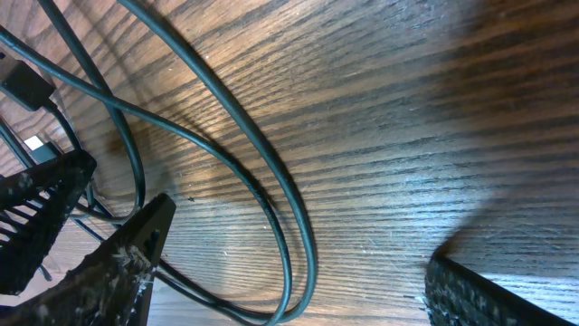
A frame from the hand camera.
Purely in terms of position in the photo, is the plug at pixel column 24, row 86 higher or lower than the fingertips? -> Higher.
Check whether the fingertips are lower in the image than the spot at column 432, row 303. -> No.
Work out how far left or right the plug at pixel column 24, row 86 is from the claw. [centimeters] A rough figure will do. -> Left 12 cm.
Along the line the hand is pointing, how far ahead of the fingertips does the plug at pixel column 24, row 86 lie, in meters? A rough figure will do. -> 0.06 m.
